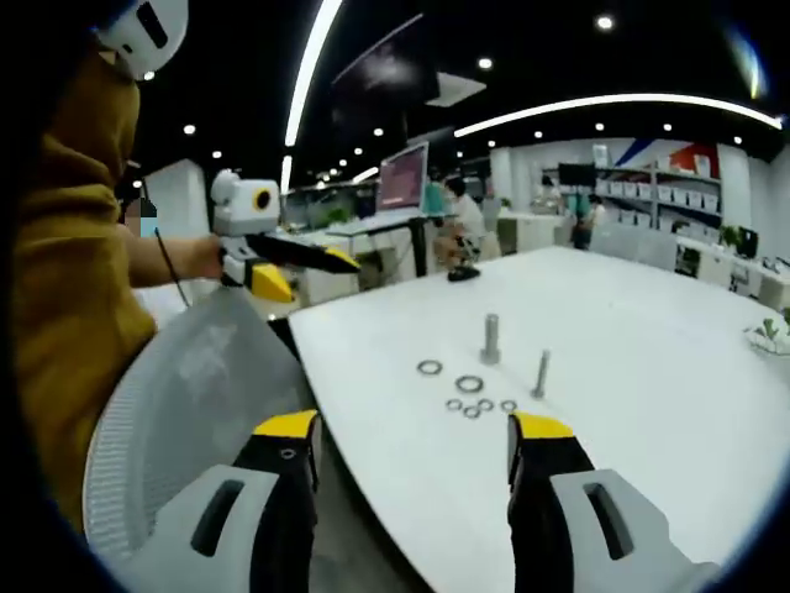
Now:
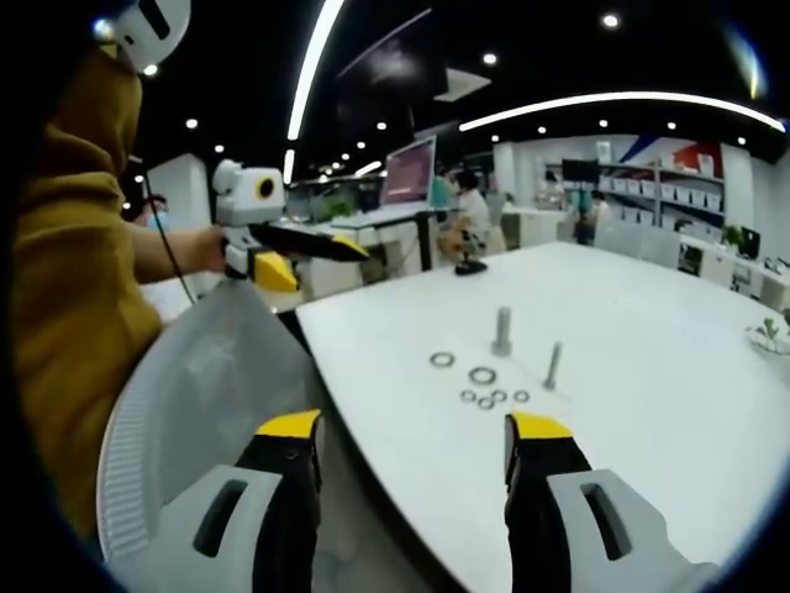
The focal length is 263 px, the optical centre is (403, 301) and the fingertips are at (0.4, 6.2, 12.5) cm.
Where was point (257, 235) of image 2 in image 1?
[253, 246]
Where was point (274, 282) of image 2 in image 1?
[270, 292]
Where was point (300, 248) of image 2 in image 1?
[295, 259]
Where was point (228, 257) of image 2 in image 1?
[226, 267]
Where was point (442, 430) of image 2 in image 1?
[426, 439]
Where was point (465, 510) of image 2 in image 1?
[447, 520]
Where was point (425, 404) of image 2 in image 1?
[411, 412]
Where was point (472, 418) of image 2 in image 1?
[459, 426]
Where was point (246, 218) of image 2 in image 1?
[243, 228]
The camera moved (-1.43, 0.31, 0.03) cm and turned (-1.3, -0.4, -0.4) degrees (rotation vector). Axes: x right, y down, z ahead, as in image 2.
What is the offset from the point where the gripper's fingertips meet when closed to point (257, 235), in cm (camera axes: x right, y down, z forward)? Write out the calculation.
Match in image 1: (253, 246)
Lens distortion: too large to triangulate
Estimated depth ≈ 26.6 cm
Right of the camera ≈ -17.1 cm
Down from the camera ≈ -7.8 cm
From the fingertips = (right, down, depth) - fingertips = (-17.1, -7.8, 26.6) - (0.4, 6.2, 12.5) = (-17.5, -14.0, 14.1) cm
If I closed now, would that point be between the fingertips? no
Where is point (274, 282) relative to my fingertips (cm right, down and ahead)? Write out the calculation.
Match in image 1: (270, 292)
Lens distortion: too large to triangulate
Estimated depth ≈ 22.7 cm
Right of the camera ≈ -12.2 cm
Down from the camera ≈ -1.8 cm
From the fingertips = (right, down, depth) - fingertips = (-12.2, -1.8, 22.7) - (0.4, 6.2, 12.5) = (-12.6, -8.0, 10.2) cm
If I closed now, would that point be between the fingertips? no
